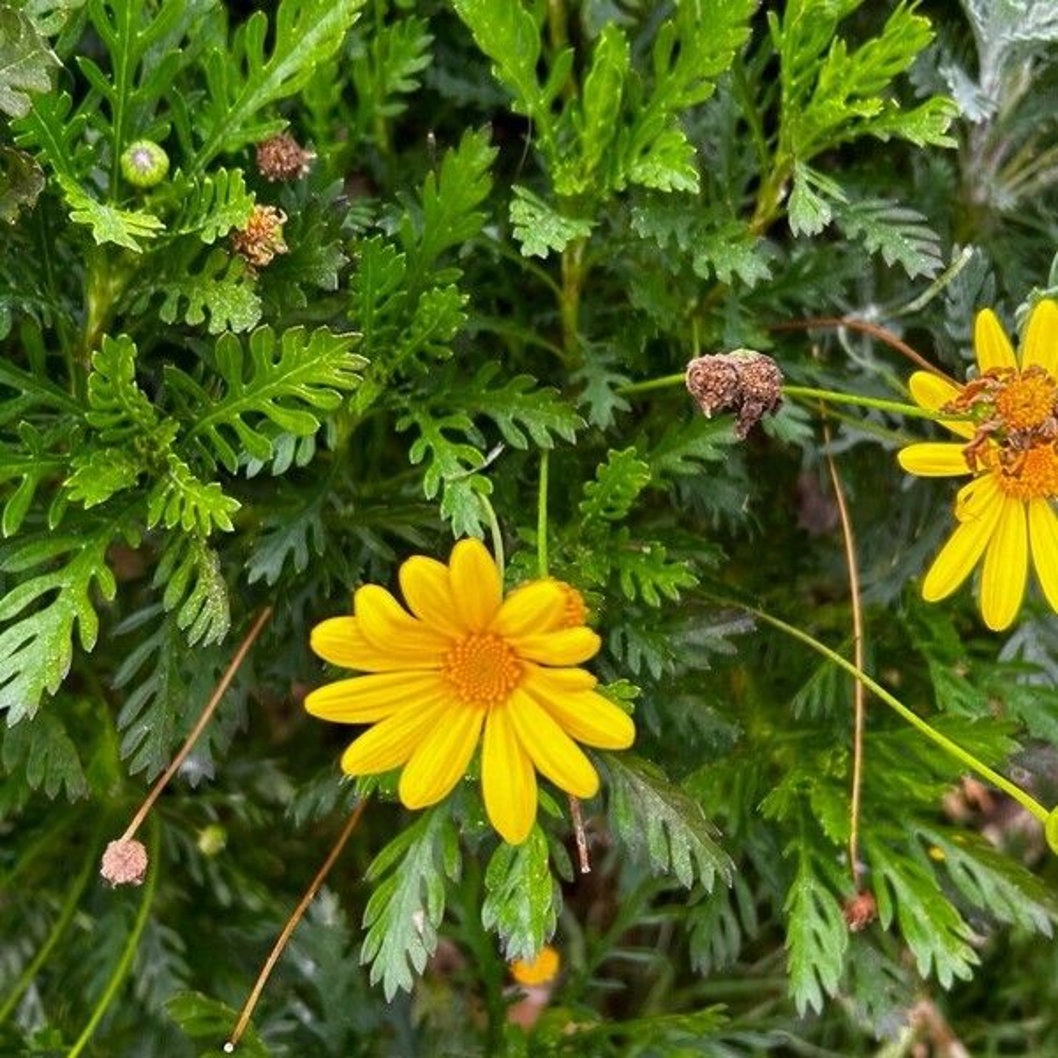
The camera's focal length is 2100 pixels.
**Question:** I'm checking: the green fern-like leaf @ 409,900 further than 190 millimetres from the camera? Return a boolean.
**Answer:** True

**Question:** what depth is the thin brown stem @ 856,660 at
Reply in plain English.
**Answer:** Relative to the camera, the thin brown stem @ 856,660 sits at a depth of 399 millimetres.

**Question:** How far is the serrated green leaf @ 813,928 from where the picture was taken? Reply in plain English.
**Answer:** The serrated green leaf @ 813,928 sits 384 millimetres from the camera.

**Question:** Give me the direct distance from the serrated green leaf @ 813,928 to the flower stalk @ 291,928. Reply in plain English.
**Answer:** The serrated green leaf @ 813,928 and the flower stalk @ 291,928 are 95 millimetres apart.

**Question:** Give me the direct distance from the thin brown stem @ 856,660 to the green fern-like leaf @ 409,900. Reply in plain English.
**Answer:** distance from the thin brown stem @ 856,660 to the green fern-like leaf @ 409,900 is roughly 98 millimetres

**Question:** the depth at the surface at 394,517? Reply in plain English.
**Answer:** The picture puts the surface at 394,517 at a depth of 380 millimetres.

